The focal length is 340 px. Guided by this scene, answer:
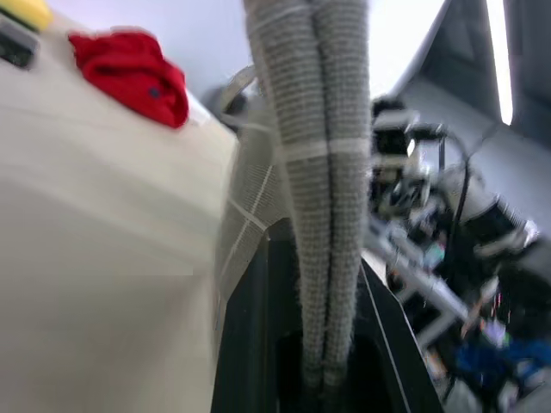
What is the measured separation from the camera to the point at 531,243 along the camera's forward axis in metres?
0.352

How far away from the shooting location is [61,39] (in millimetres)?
449

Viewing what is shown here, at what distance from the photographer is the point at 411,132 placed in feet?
0.964

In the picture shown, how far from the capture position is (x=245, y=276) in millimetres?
69

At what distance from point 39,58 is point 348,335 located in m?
0.440

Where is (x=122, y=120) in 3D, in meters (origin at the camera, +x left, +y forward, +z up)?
(0.165, 0.367, 0.095)

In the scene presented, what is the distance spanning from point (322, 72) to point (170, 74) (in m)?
0.491

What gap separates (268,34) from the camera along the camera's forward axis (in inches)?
2.22

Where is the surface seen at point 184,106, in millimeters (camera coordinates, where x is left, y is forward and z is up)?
(134, 504, 152)

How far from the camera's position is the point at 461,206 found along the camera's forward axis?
1.200 ft

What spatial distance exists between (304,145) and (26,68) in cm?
38.0

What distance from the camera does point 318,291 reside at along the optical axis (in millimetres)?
57

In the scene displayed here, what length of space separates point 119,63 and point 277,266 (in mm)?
460

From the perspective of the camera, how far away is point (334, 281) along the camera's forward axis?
57 mm

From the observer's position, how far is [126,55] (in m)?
0.448

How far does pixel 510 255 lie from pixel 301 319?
38.5cm

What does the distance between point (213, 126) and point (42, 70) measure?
11.18 inches

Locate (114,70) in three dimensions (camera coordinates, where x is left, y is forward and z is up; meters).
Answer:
(0.208, 0.436, 0.179)
